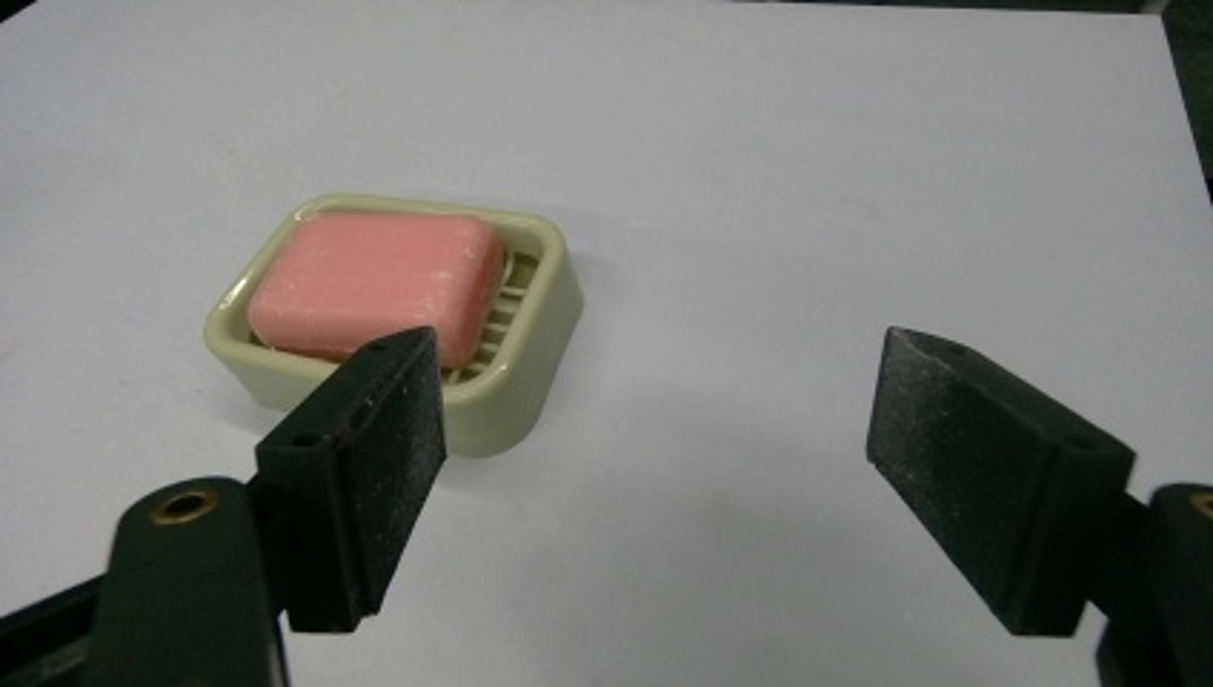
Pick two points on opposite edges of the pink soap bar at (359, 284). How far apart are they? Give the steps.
Real size ≈ 7.8 cm
Edge pixels: (263, 280), (494, 292)
Size in pixels = √((494 - 263)² + (292 - 280)²) = 231 px
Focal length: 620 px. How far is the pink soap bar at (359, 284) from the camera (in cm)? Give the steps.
Distance from the camera = focal length × real size / size in pixels = 620 × 7.8 / 231 = 20.9 cm
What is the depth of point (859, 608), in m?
0.170
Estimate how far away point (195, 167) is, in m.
0.342
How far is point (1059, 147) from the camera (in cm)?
26.2
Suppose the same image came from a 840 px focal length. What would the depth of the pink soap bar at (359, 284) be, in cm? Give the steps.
Distance from the camera = focal length × real size / size in pixels = 840 × 7.8 / 231 = 28.4 cm
